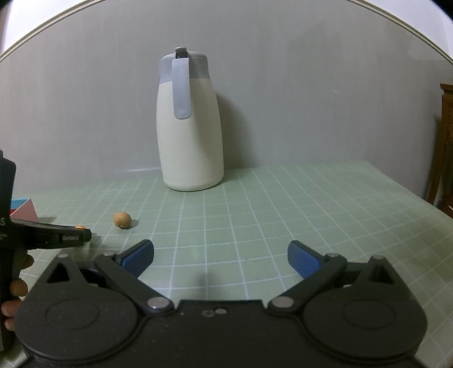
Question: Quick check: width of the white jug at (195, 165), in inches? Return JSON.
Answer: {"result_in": 4.8}

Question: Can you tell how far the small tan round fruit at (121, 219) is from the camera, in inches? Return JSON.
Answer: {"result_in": 11.4}

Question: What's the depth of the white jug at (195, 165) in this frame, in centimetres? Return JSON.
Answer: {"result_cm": 39.1}

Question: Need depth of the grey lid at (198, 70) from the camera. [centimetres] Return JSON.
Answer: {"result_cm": 34.0}

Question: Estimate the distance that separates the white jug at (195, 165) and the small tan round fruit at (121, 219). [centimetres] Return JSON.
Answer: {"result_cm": 16.9}

